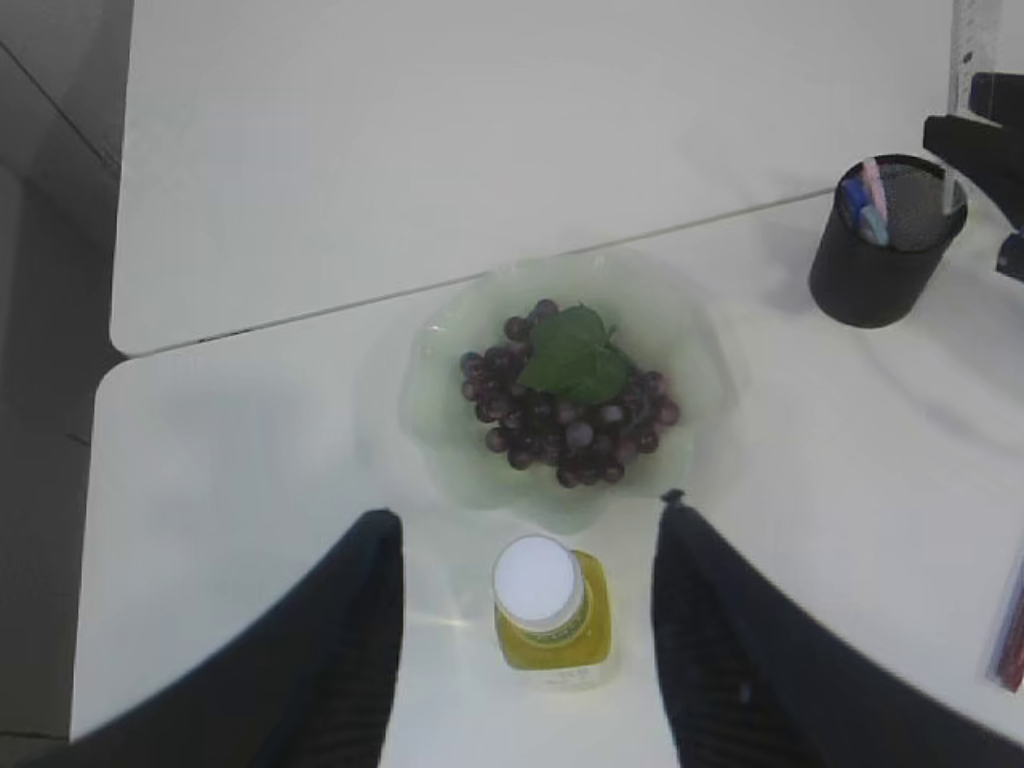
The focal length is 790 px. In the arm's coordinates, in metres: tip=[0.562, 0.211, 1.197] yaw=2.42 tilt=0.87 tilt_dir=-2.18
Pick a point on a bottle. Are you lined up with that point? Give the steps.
Bottle: at (552, 615)
Where the gripper would land if lowered straight down: (606, 735)
Gap right in the picture ~ -0.016 m
Gap up in the picture ~ 0.036 m
Picture right, in the arm's axes = (cos(yaw), sin(yaw)) = (cos(2.42), sin(2.42)) = (-0.751, 0.661)
Picture up, in the arm's axes = (-sin(yaw), cos(yaw)) = (-0.661, -0.751)
Move = gap right * picture right + gap up * picture up = -0.016 * (-0.751, 0.661) + 0.036 * (-0.661, -0.751) = (-0.012, -0.038) m
Goal = tip + move = (0.562, 0.211) + (-0.012, -0.038) = (0.550, 0.173) m
Distance to move = sqrt((-0.012)**2 + (-0.038)**2) = 0.040 m
Lined up (within 0.02 m)? 0.040 >= 0.02, so no
